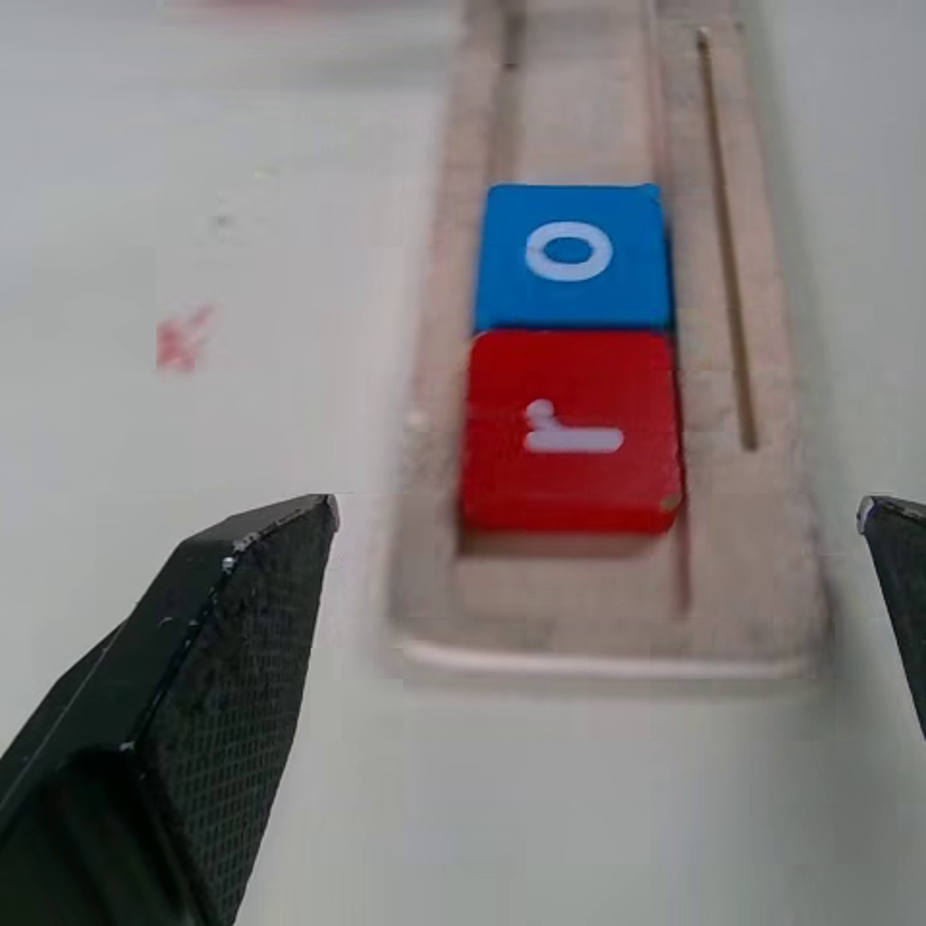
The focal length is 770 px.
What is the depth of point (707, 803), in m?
0.093
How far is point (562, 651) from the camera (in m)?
0.102
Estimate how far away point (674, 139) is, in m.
0.148
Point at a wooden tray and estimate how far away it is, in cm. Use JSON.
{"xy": [759, 560], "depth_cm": 10.6}
